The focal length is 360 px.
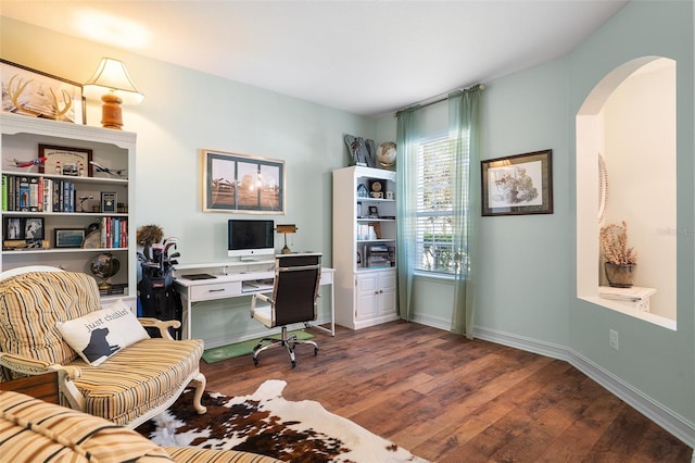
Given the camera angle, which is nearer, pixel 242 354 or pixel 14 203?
pixel 14 203

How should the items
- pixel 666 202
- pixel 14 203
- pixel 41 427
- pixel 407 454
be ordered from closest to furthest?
pixel 41 427 < pixel 407 454 < pixel 14 203 < pixel 666 202

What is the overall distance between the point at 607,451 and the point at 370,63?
3432mm

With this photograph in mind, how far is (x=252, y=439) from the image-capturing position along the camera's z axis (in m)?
2.04

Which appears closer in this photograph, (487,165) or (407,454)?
(407,454)

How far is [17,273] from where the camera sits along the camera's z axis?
7.02 ft

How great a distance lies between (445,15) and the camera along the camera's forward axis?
2.68m

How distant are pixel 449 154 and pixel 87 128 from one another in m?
3.65

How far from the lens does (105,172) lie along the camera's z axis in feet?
9.87

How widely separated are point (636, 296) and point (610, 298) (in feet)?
0.60

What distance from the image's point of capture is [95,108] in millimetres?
3113

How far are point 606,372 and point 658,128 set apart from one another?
7.93 feet

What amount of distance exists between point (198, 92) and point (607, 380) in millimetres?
4458

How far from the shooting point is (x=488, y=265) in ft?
13.0

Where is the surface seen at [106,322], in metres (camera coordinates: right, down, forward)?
(-1.48, 0.56, 2.21)

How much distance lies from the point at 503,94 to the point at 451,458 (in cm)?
346

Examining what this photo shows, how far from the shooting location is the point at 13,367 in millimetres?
1700

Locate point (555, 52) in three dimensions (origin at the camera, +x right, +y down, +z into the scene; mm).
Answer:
(1903, -1635, 3273)

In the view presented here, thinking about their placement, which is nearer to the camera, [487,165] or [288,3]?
[288,3]

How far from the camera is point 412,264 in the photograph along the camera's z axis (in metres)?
4.66

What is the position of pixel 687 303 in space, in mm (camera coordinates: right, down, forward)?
(2004, 425, 2105)

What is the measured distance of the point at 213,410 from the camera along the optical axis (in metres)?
2.38

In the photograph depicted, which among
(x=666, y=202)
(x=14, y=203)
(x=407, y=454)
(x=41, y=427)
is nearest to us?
(x=41, y=427)
